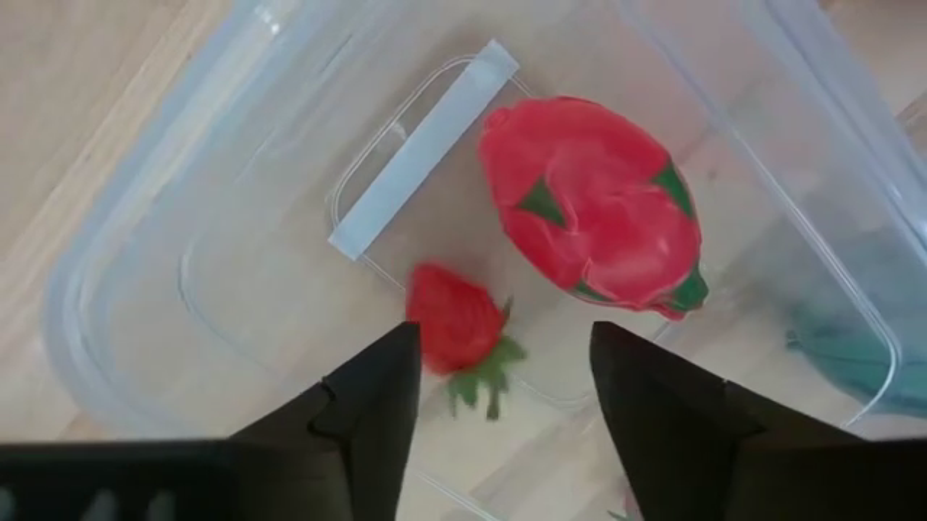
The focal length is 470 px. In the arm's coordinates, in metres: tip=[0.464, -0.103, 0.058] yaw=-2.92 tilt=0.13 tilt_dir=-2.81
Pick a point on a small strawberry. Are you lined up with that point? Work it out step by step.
Small strawberry: at (454, 322)
Spot straight below the gripper: (475, 266)
Gap right in the image: about -0.009 m
Gap up in the image: about -0.013 m
Image right, in the arm's axes = (cos(yaw), sin(yaw)) = (cos(-2.92), sin(-2.92)) = (-0.976, -0.220)
Image up, in the arm's axes = (-sin(yaw), cos(yaw)) = (0.220, -0.976)
Move = gap right * image right + gap up * image up = -0.009 * (-0.976, -0.220) + (-0.013) * (0.220, -0.976) = (0.006, 0.015) m
New position = tip + move = (0.464, -0.103) + (0.006, 0.015) = (0.470, -0.088) m
Length of the move = sqrt(0.006^2 + 0.015^2) = 0.016 m
Lined up (within 0.02 m)? 0.016 < 0.02, so yes
